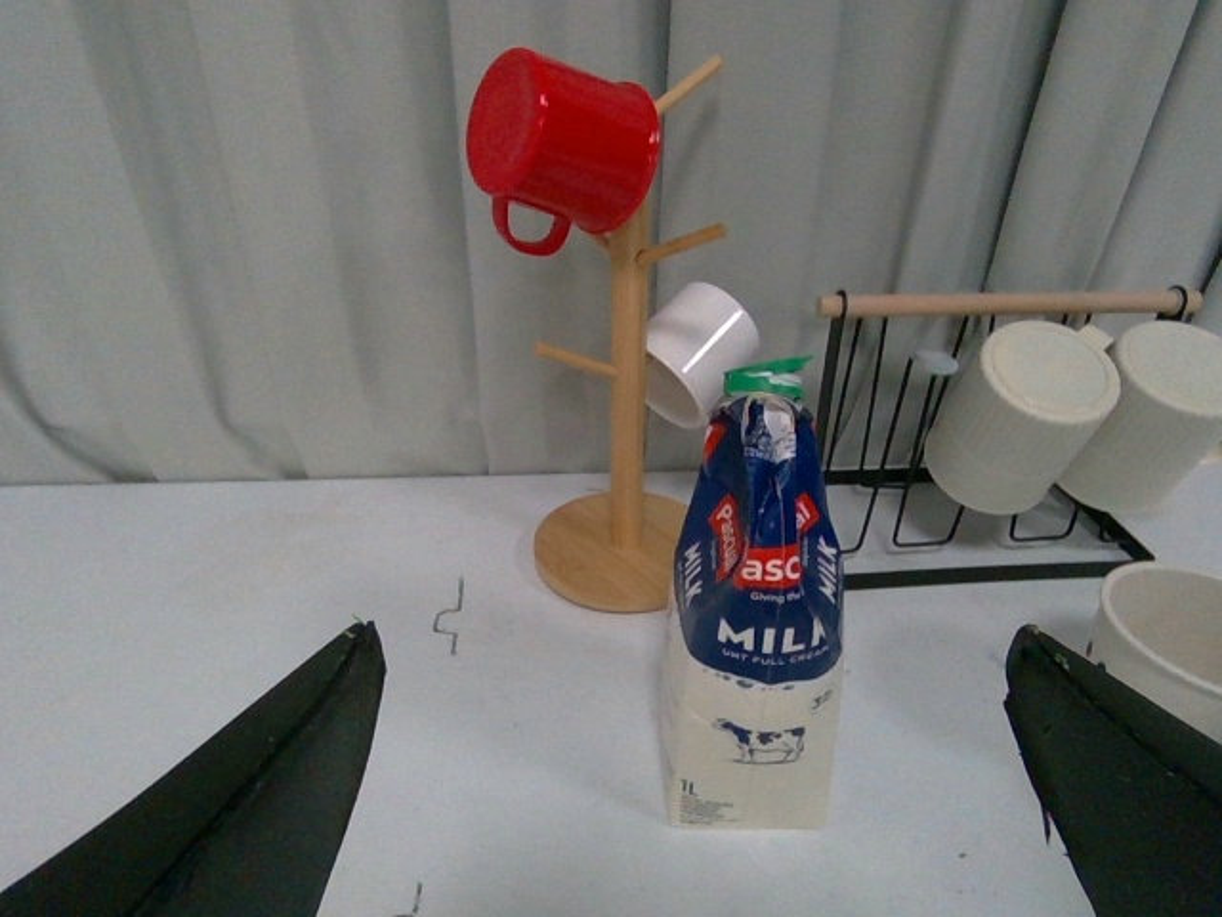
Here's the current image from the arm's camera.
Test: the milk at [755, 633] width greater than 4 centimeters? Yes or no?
Yes

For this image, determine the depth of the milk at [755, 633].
Around 0.271 meters

